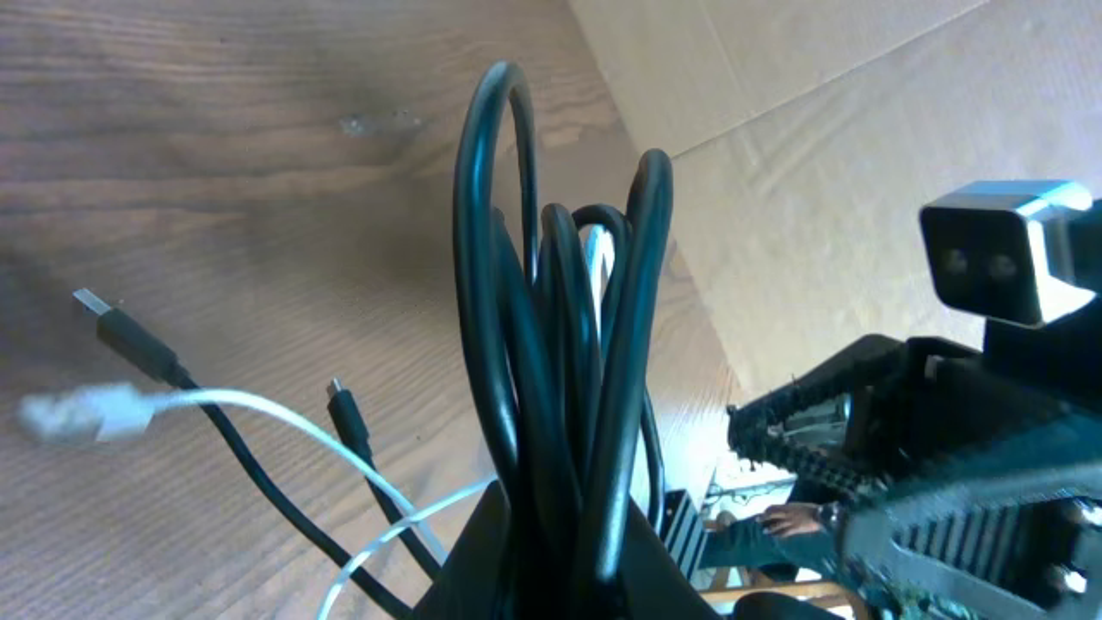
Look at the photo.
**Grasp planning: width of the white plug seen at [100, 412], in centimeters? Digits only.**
2.1

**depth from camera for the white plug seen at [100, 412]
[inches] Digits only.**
8.9

